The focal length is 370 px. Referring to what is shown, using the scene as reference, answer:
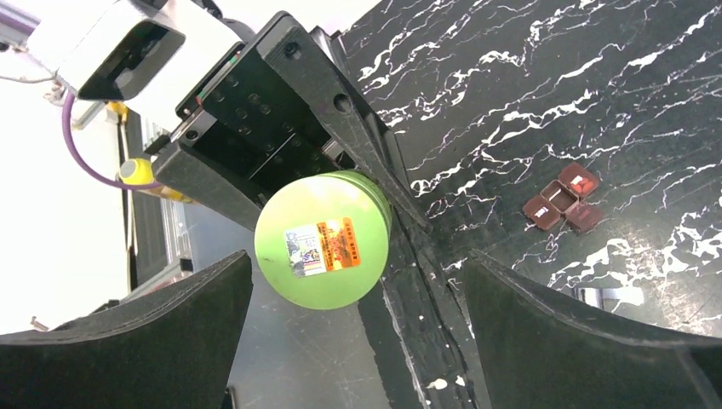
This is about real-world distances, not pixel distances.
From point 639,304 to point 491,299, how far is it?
40.7 centimetres

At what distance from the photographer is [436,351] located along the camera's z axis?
518 millimetres

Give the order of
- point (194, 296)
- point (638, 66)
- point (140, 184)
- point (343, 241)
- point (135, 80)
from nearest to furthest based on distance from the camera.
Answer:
point (194, 296)
point (343, 241)
point (135, 80)
point (638, 66)
point (140, 184)

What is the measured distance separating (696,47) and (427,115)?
333mm

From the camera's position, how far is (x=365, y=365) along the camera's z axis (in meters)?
0.566

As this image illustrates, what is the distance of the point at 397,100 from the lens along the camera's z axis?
63.4cm

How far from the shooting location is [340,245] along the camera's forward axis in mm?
134

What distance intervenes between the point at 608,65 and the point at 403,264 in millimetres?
385

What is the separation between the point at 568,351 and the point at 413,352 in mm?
497

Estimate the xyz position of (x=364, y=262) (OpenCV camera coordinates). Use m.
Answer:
(0.001, 0.020, 0.134)

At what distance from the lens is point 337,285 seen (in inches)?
5.38

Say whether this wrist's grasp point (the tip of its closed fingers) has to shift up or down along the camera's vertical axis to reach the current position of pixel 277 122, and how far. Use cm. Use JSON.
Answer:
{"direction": "up", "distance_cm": 6.6}

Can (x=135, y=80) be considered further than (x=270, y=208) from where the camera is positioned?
Yes

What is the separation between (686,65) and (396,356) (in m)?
0.521

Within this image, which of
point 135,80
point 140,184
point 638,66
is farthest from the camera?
point 140,184

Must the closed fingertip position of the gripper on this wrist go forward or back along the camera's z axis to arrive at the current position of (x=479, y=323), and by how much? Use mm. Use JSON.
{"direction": "back", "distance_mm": 21}

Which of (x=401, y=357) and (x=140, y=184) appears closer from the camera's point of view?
(x=401, y=357)

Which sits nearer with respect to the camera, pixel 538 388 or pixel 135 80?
pixel 538 388

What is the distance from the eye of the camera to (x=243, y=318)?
0.134 meters

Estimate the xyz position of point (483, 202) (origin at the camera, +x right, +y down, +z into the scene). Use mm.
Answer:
(172, -8, 522)

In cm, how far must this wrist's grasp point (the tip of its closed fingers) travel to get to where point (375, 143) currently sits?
7.0

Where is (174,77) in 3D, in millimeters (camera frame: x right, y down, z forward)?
(-90, -63, 176)

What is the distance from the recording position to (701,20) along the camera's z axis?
430 mm

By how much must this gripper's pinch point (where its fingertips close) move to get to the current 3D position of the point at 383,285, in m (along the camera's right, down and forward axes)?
(0.036, 0.100, 0.427)

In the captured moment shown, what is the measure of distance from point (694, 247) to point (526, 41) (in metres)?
0.340

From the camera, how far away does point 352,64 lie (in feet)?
2.319

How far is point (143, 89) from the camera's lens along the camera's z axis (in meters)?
0.174
